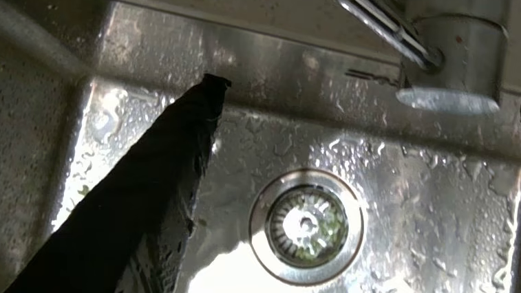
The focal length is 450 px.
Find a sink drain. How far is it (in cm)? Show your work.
Position in the image: (307, 219)
Edges: (306, 169), (306, 284)
Span in pixels = 284 − 169 = 115 px
Real span ≈ 11.1 cm
Distance = focal length × real span / span in pixels = 450 × 11.1 / 115 = 43.4 cm
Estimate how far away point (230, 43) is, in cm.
26.4
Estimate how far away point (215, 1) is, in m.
0.233
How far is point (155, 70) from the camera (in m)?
0.358
